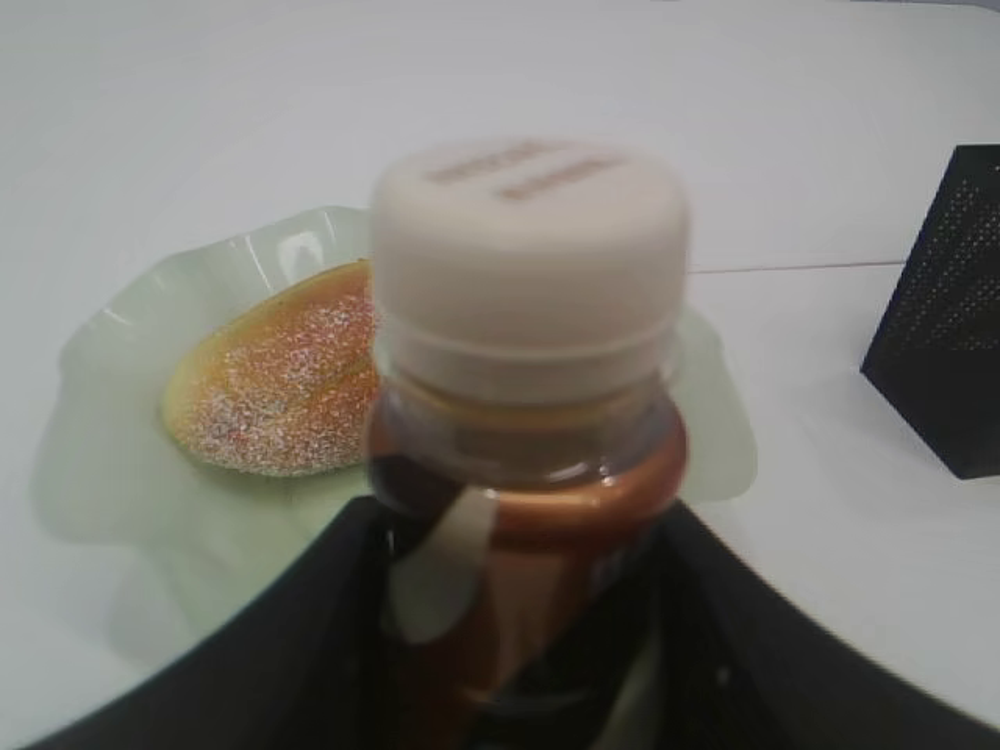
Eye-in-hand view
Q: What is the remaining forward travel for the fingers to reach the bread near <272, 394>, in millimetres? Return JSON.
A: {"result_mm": 122}
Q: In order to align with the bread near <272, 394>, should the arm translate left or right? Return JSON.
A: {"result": "left"}
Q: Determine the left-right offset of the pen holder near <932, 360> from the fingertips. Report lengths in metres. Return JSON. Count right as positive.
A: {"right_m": 0.171}
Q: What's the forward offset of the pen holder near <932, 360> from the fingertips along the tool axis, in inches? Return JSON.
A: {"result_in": 7.6}
